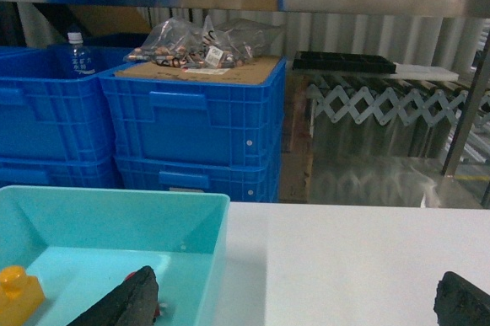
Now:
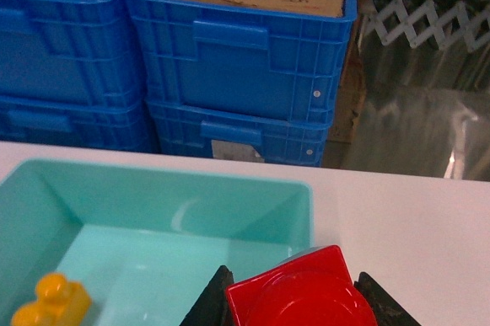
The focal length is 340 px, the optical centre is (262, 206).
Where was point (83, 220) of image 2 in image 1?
[48, 242]
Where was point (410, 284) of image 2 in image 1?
[322, 279]
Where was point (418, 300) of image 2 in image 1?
[328, 290]
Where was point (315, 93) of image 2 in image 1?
[248, 142]
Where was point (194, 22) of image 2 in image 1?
[150, 92]
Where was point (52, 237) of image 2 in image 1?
[19, 254]
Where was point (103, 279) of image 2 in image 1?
[58, 283]
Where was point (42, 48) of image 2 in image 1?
[31, 116]
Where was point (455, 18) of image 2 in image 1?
[387, 99]
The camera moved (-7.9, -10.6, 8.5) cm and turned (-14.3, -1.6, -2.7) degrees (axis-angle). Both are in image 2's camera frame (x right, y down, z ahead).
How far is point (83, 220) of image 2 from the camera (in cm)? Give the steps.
Match in image 1: (48, 242)
Lens distortion: small
Corrected for the turn = (48, 242) rotated by (14.3, 1.6, 2.7) degrees = (60, 147)
Shift in y = 147 - 220 = -73 px
Pixels from centre = 147 - 206 = -59 px
Depth = (focal length × move down - pixels from centre × move ahead) / shift = (340 × (-10.6) - (-59) × 8.5) / (-73) = (-3604 - (-501.5)) / (-73) = -3102.5 / (-73) = 42.5 cm
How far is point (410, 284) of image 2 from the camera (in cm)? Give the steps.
Match in image 1: (322, 279)
Lens distortion: small
Corrected for the turn = (322, 279) rotated by (14.3, 1.6, 2.7) degrees = (329, 196)
Shift in y = 196 - 284 = -88 px
Pixels from centre = 196 - 206 = -10 px
Depth = (focal length × move down - pixels from centre × move ahead) / shift = (340 × (-10.6) - (-10) × 8.5) / (-88) = (-3604 - (-85)) / (-88) = -3519 / (-88) = 40.0 cm
